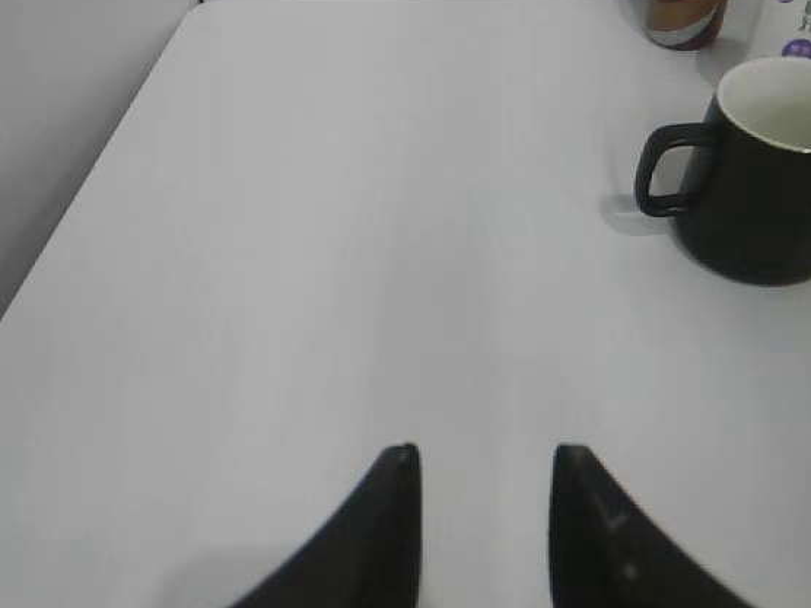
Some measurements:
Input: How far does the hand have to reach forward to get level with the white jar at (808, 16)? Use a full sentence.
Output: In the pointing direction, the distance still to close between the jaws and the white jar at (808, 16) is 14.4 inches.
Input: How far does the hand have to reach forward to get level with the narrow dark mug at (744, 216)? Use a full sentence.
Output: In the pointing direction, the distance still to close between the jaws and the narrow dark mug at (744, 216) is 9.8 inches.
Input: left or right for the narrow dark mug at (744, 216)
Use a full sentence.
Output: Measured against the claw, the narrow dark mug at (744, 216) lies right.
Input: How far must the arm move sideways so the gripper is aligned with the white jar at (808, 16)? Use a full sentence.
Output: To line the gripper up with the white jar at (808, 16), it needs to move 7.8 inches to the right.
